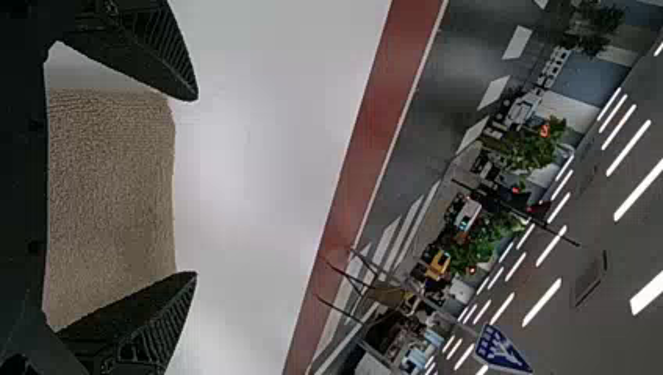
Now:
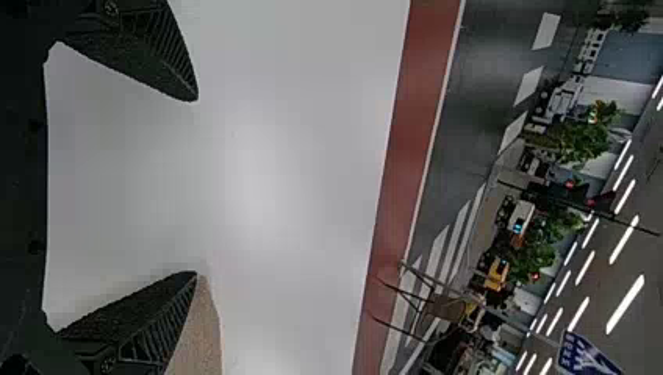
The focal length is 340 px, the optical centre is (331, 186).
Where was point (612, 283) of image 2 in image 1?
[535, 282]
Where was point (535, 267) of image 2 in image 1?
[473, 262]
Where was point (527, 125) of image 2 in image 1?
[487, 129]
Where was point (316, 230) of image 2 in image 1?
[265, 244]
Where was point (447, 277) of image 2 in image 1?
[392, 265]
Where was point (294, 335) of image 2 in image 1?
[235, 331]
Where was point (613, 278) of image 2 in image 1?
[537, 279]
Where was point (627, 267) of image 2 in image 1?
[550, 271]
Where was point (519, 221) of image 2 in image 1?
[466, 218]
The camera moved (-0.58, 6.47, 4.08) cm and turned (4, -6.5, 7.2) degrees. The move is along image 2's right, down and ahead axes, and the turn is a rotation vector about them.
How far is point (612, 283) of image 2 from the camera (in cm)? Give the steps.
Same point in image 1: (535, 282)
Lens distortion: small
With the camera's turn undone = (535, 282) rotated by (-4, 6.5, -7.2) degrees = (610, 285)
Shift in x = 610 - 612 = -2 px, too small to triangulate
Estimated depth: about 608.3 cm
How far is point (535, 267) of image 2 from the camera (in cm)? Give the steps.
Same point in image 1: (473, 262)
Lens distortion: small
With the camera's turn undone = (473, 262) rotated by (-4, 6.5, -7.2) degrees = (535, 270)
Shift in y = 270 - 267 = 3 px, too small to triangulate
Estimated depth: about 903.4 cm
